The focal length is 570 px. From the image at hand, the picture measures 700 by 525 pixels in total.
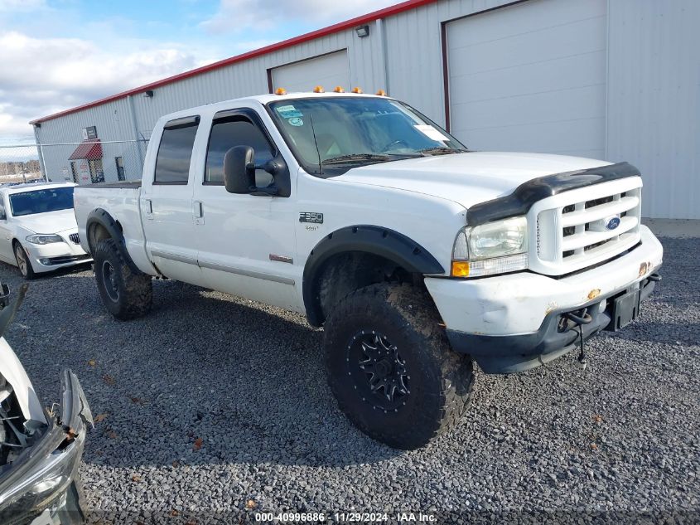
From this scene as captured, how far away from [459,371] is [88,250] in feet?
16.6

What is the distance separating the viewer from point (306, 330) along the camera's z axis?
5359 mm

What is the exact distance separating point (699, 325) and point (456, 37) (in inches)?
312

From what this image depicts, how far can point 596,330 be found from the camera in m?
2.96

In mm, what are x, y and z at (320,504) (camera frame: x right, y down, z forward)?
(-146, 1186, 2807)

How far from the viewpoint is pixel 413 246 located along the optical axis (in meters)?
2.89

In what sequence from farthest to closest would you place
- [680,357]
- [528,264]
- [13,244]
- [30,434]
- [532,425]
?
[13,244] → [680,357] → [532,425] → [528,264] → [30,434]

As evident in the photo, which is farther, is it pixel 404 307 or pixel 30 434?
pixel 404 307

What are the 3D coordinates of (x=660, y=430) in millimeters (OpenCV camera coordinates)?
(1759, 948, 3242)

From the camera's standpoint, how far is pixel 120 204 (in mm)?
5707

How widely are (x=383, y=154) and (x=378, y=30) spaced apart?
29.0 feet

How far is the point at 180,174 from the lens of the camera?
4.88 meters

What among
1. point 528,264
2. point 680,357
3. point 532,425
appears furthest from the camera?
point 680,357

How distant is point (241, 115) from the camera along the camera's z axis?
4242 mm

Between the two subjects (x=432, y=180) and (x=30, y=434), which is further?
(x=432, y=180)

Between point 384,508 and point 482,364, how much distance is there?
2.75ft

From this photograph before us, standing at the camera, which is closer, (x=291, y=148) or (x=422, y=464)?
(x=422, y=464)

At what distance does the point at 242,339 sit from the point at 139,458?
1.98 meters

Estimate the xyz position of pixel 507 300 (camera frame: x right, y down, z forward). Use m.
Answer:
(0.73, 0.18, 2.65)

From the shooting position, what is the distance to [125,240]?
18.8ft

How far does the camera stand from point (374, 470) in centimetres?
307

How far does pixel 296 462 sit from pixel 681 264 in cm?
558

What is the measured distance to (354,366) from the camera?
11.0 ft
